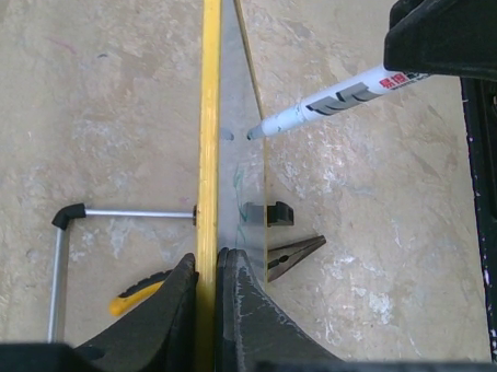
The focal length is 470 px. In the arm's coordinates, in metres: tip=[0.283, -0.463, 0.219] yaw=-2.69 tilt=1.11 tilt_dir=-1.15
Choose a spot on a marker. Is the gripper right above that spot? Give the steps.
Marker: pixel (378, 80)
Spot straight below the gripper: (207, 288)
Gap right in the picture ≈ 0.052 m
Gap up in the picture ≈ 0.059 m
Picture right, in the arm's axes = (cos(yaw), sin(yaw)) = (cos(-2.69), sin(-2.69)) = (-0.900, -0.436)
Picture up, in the arm's axes = (-sin(yaw), cos(yaw)) = (0.436, -0.900)
Move = gap right × picture right + gap up × picture up = 0.052 × (-0.900, -0.436) + 0.059 × (0.436, -0.900) = (-0.021, -0.076) m
Target = tip + move = (0.283, -0.463) + (-0.021, -0.076) = (0.262, -0.539) m
Distance to move = √((-0.021)² + (-0.076)²) = 0.079 m
Lined up (within 0.02 m)? 0.079 ≥ 0.02, so no
